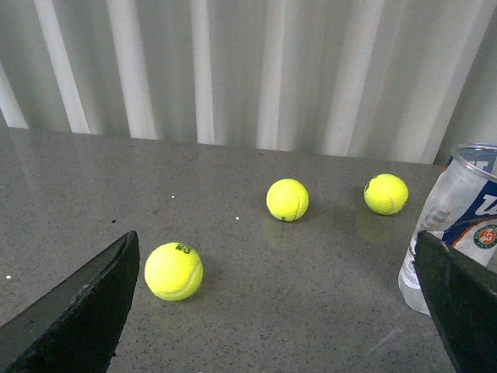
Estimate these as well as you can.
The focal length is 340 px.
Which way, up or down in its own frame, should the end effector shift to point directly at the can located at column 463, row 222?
down

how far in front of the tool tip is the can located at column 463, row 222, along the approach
~18.9 centimetres

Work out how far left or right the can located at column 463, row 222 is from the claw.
right 21.2 centimetres

